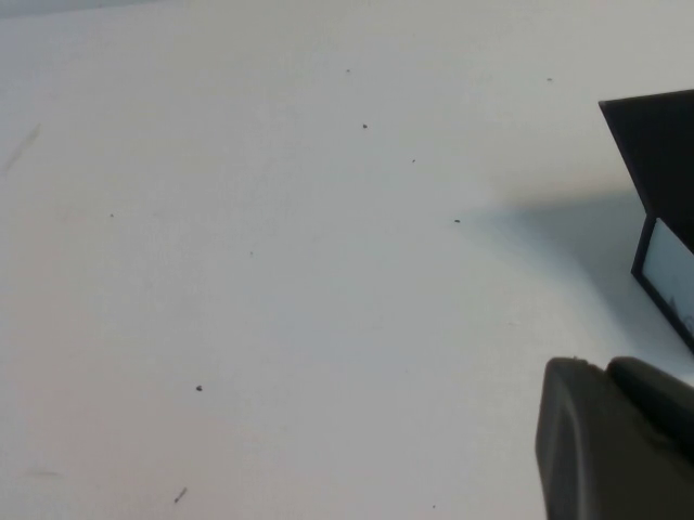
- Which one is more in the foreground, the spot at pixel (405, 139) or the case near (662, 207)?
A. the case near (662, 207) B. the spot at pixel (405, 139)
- A
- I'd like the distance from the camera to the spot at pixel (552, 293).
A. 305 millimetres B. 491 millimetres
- A
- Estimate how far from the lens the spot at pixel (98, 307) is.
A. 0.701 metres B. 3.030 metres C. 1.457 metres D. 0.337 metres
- D
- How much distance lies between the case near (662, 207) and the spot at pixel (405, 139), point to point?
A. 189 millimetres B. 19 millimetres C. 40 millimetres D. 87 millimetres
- A
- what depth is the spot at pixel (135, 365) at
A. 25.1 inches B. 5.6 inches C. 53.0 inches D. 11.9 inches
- D
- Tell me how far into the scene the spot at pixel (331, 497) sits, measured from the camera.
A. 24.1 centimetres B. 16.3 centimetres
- A
